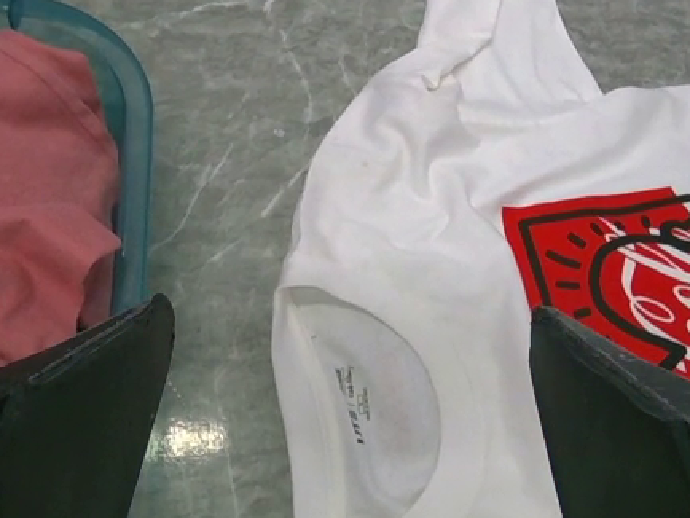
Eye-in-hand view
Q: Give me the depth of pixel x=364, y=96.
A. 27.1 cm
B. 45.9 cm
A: B
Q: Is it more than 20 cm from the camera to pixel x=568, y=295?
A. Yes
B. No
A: A
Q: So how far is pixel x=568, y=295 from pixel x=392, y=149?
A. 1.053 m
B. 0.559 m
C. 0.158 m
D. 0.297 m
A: C
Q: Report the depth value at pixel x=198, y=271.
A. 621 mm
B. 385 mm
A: B
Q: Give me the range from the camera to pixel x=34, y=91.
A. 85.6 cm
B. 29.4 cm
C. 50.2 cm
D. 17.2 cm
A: B
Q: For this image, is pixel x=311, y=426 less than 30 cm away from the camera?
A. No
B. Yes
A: A
